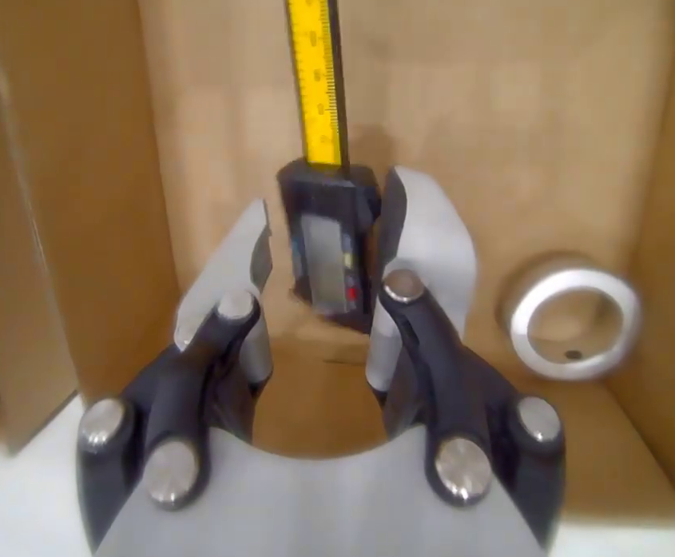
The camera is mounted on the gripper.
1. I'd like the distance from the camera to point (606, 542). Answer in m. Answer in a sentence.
From where the picture was taken, point (606, 542) is about 0.234 m away.
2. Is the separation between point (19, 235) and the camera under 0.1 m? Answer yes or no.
no
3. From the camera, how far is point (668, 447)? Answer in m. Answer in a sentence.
Seen from the camera, point (668, 447) lies at a depth of 0.139 m.
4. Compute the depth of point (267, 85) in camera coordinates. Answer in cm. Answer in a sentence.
The distance from the camera to point (267, 85) is 14.6 cm.
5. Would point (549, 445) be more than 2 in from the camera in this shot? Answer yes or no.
yes
